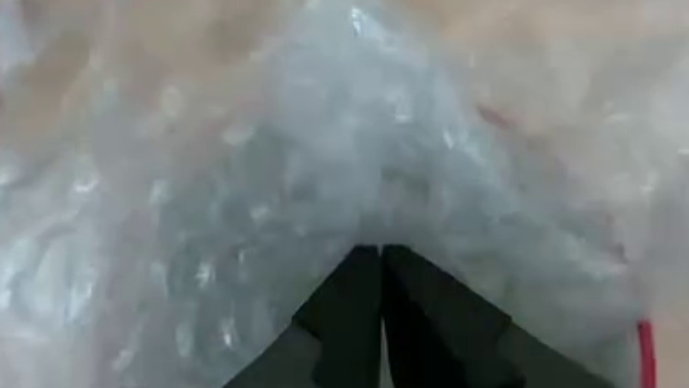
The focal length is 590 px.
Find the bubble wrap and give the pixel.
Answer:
(369, 221)

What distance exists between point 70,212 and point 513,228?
0.165 m

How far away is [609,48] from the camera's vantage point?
263mm

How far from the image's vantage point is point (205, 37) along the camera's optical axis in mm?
262

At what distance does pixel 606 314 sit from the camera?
21.1 cm

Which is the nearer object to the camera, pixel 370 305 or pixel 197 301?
pixel 370 305

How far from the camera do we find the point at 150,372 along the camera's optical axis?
201mm

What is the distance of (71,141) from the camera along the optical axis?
234 millimetres

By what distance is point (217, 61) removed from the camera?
0.257 metres

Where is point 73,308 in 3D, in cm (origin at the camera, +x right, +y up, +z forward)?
(-9.5, -4.0, 20.6)

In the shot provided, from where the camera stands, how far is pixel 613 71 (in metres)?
0.257

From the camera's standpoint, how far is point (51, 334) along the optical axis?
0.202 m

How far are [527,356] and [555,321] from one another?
0.505 feet

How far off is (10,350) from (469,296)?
0.179 meters

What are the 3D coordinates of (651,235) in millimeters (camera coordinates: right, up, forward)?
(113, -15, 221)

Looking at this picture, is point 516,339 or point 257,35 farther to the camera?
point 257,35

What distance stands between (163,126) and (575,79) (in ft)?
0.575
